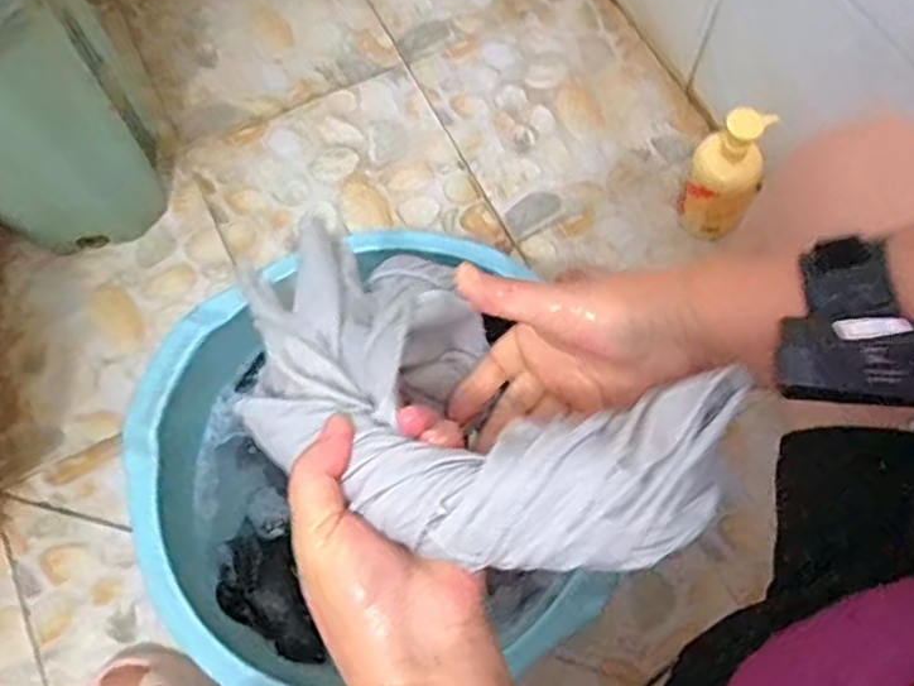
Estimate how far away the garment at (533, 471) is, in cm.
35.6
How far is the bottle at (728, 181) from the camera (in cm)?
82.7
